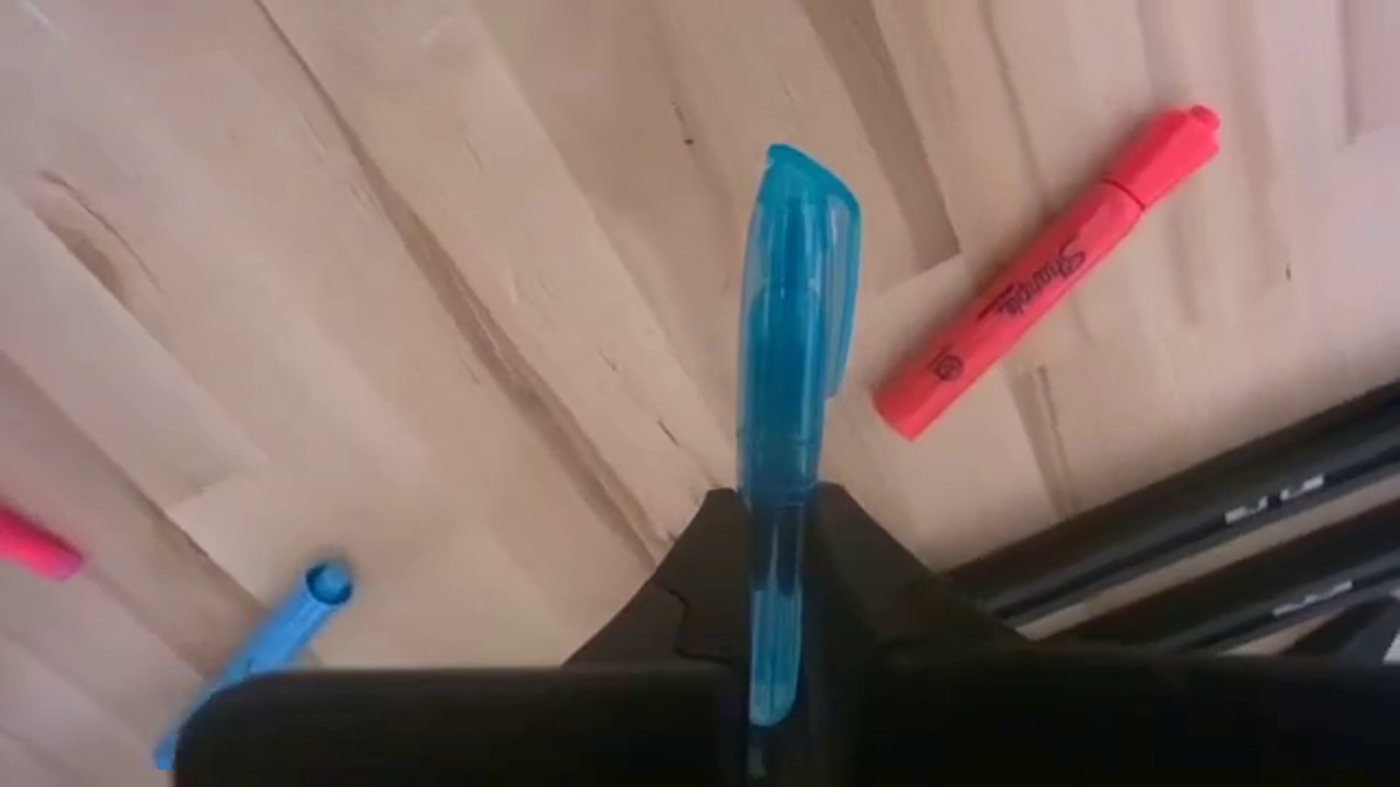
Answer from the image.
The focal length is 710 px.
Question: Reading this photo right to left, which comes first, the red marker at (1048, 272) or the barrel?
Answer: the red marker

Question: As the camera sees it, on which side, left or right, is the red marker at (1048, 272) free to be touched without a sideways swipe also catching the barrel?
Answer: right

